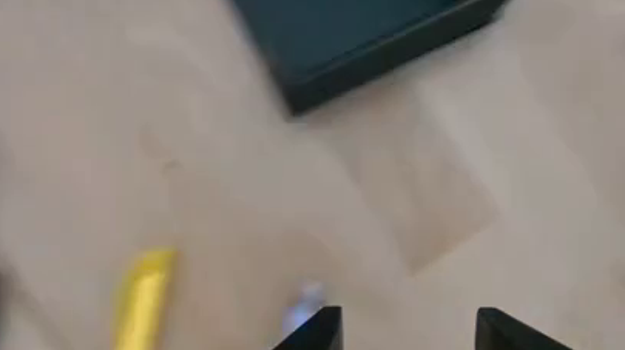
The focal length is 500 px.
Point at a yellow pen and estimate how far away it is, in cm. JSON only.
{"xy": [145, 286], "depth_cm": 20.6}
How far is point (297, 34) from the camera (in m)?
0.215
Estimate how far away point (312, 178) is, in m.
0.219
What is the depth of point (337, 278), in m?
0.221
